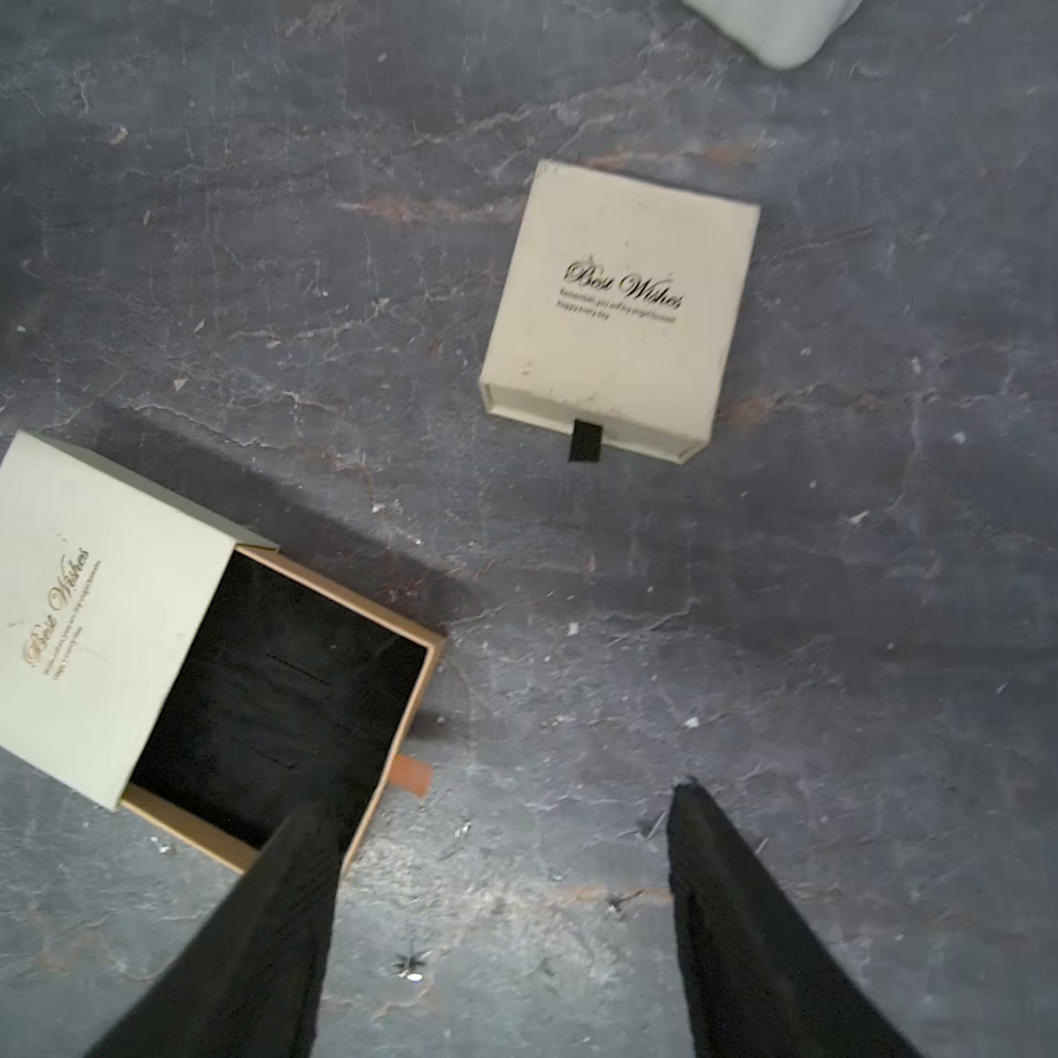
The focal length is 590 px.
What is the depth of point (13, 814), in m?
0.232
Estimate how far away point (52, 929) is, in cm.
22.6
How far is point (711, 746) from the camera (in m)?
0.218
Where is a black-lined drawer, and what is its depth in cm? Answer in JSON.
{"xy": [290, 697], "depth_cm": 21.2}
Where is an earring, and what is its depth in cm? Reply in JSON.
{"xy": [411, 971], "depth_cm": 21.5}
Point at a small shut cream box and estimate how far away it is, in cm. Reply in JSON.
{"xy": [621, 311], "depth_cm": 20.3}
